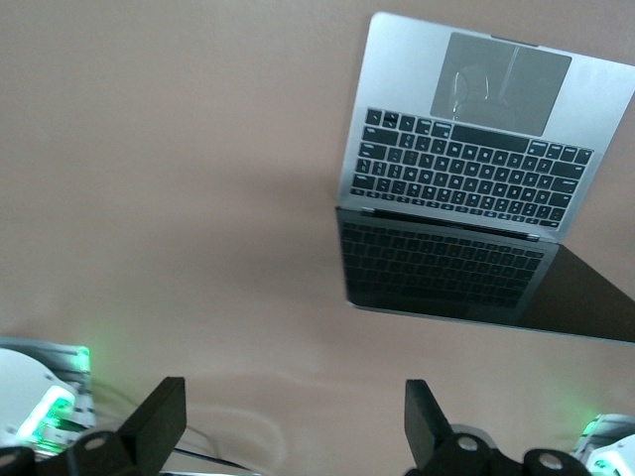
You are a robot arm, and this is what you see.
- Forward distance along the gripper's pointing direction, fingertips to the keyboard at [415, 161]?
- Approx. 0.295 m.
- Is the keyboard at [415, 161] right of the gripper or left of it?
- Right, that's it.
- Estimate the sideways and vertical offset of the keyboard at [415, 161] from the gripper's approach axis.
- Go 0.120 m to the right and 0.131 m up.
